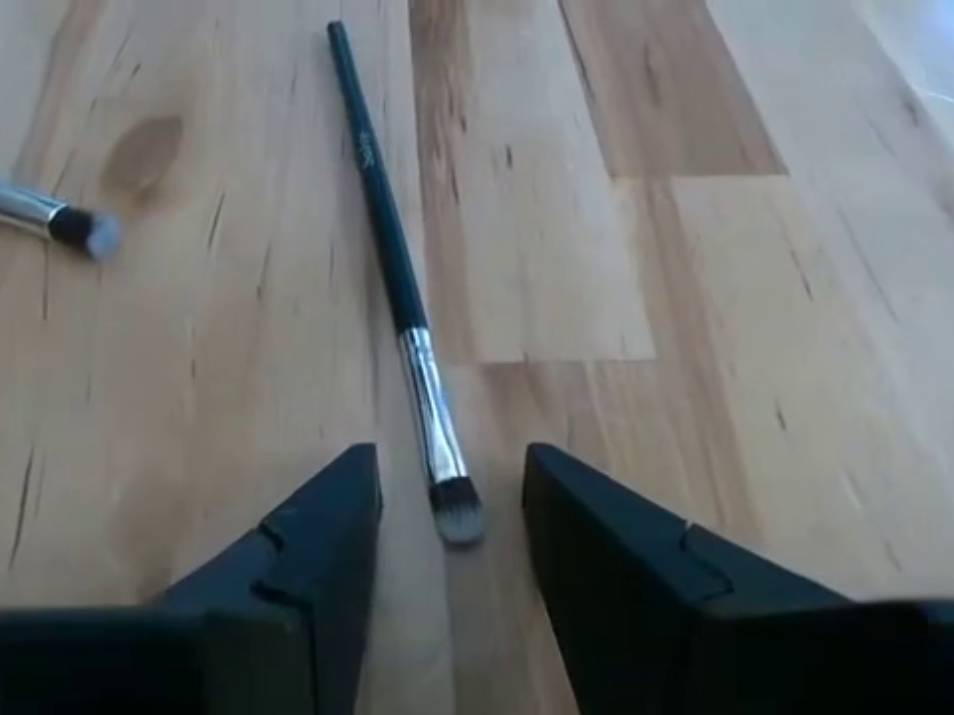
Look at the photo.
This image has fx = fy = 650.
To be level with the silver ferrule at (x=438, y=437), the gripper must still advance 0.2 in.
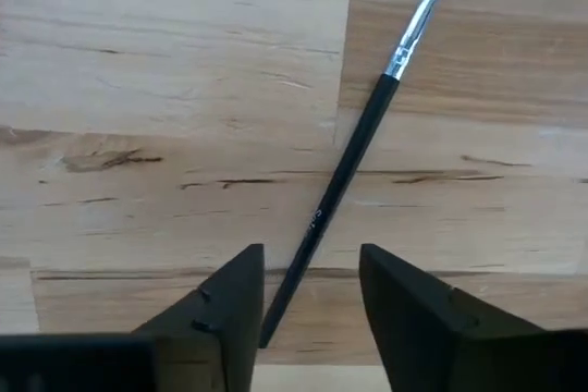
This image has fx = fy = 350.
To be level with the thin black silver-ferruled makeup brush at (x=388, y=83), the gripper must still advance 0.8 in.
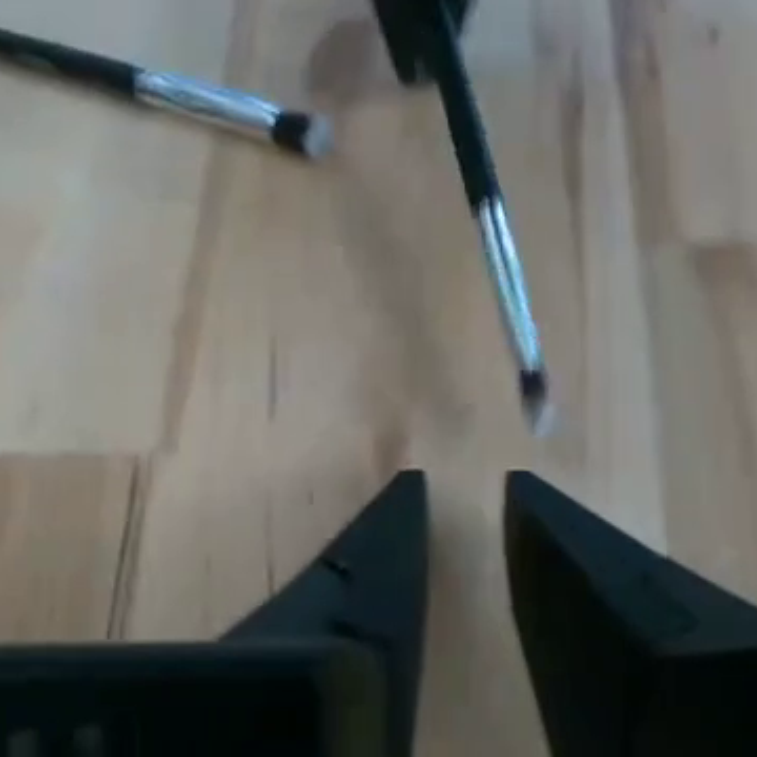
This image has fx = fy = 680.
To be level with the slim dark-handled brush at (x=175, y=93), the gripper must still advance 3.2 in.
